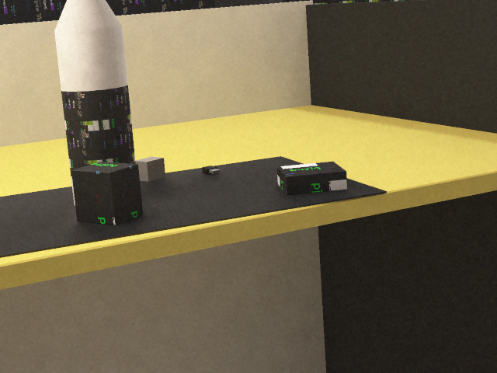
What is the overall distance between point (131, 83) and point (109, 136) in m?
0.752

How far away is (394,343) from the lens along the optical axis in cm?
195.7

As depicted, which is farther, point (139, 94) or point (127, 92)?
point (139, 94)

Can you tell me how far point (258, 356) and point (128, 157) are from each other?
106.8cm

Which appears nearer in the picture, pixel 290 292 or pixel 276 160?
pixel 276 160

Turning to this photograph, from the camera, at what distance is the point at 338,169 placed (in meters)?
1.211

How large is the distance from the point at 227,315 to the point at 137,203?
101.8 cm

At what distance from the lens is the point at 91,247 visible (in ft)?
3.347

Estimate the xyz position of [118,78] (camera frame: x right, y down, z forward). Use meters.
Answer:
(-0.169, -0.140, 1.185)

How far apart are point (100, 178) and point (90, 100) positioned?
0.127m

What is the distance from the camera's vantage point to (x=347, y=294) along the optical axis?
2.106m

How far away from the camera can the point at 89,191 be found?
43.81 inches

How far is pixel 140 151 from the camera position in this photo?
5.371ft

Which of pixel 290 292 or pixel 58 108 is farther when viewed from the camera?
pixel 290 292

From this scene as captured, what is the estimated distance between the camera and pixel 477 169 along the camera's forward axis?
1287 millimetres

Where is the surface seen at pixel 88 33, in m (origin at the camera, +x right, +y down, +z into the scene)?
(-0.203, -0.194, 1.154)

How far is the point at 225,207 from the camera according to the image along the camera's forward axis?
3.782ft
